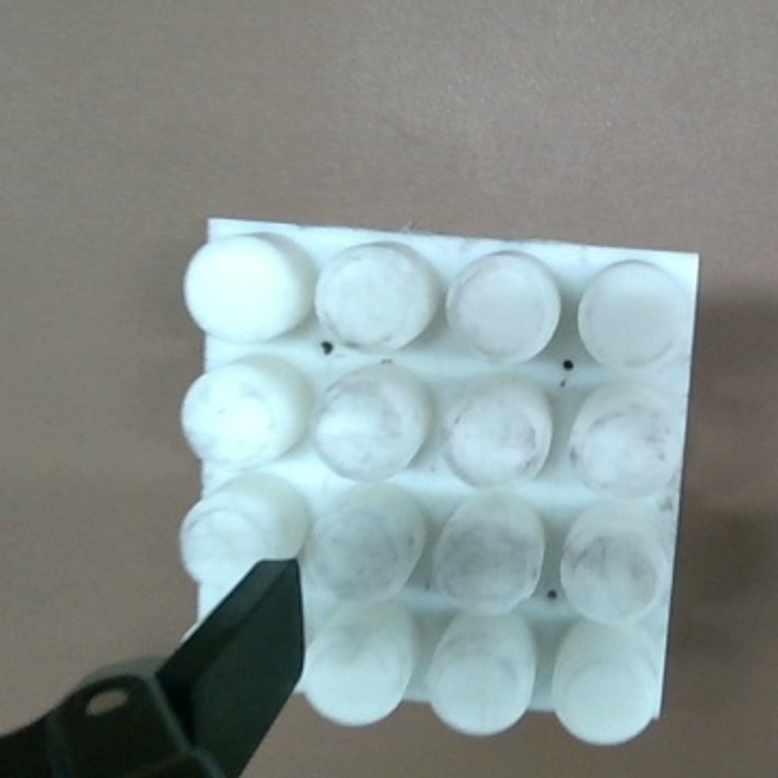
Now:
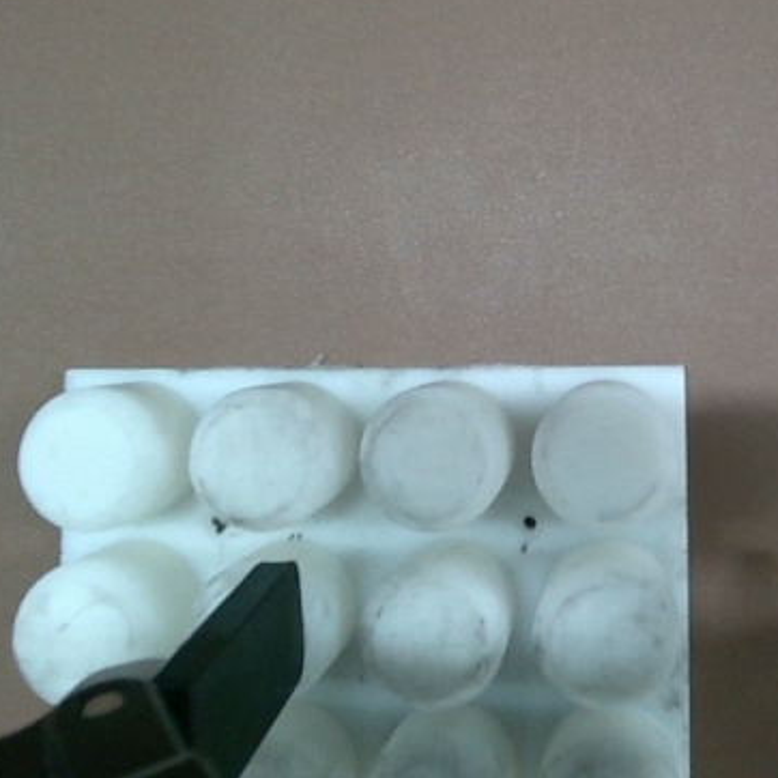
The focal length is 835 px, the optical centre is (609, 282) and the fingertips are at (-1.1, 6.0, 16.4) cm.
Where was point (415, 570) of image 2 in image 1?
[485, 391]
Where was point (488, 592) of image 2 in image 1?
[538, 412]
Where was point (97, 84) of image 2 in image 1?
out of view
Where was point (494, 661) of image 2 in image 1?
[540, 460]
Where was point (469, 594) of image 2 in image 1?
[524, 412]
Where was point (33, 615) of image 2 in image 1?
[197, 401]
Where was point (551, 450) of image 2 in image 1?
[593, 310]
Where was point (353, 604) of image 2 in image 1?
[432, 417]
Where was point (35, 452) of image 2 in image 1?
[197, 282]
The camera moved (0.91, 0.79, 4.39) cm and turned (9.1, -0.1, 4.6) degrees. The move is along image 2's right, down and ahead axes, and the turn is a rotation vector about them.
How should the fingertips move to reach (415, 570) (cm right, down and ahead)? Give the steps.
In image 1: (485, 391)
Lens distortion: small
Without the rotation = (485, 391) rotated by (-9.1, 0.1, -4.6) degrees = (497, 540)
Parallax in x = 497 - 415 = 82 px
Pixels from centre = 497 - 609 = -112 px
Depth = (focal length * move right - pixels from centre * move ahead) / parallax = (835 * 0.91 - (-112) * 4.39) / 82 = (759.85 - (-491.68)) / 82 = 1251.53 / 82 = 15.3 cm
Right of the camera = (x - centre x) * depth / focal length = (415 - 609) * 15.3 / 835 = -3.6 cm
Down from the camera = (y - centre y) * depth / focal length = (570 - 282) * 15.3 / 835 = 5.3 cm
Offset = (right, down, depth) - fingertips = (-3.6, 5.3, 15.3) - (-1.1, 6.0, 16.4) = (-2.5, -0.7, -1.1) cm
Between the fingers? maybe
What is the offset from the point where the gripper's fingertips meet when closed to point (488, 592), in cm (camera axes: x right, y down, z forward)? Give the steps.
In image 1: (538, 412)
Lens distortion: small
Without the rotation = (538, 412) rotated by (-9.1, 0.1, -4.6) degrees = (553, 558)
Parallax in x = 553 - 488 = 65 px
Pixels from centre = 553 - 609 = -56 px
Depth = (focal length * move right - pixels from centre * move ahead) / parallax = (835 * 0.91 - (-56) * 4.39) / 65 = (759.85 - (-245.84)) / 65 = 1005.69 / 65 = 15.5 cm
Right of the camera = (x - centre x) * depth / focal length = (488 - 609) * 15.5 / 835 = -2.2 cm
Down from the camera = (y - centre y) * depth / focal length = (592 - 282) * 15.5 / 835 = 5.8 cm
Offset = (right, down, depth) - fingertips = (-2.2, 5.8, 15.5) - (-1.1, 6.0, 16.4) = (-1.1, -0.2, -0.9) cm
Between the fingers? yes
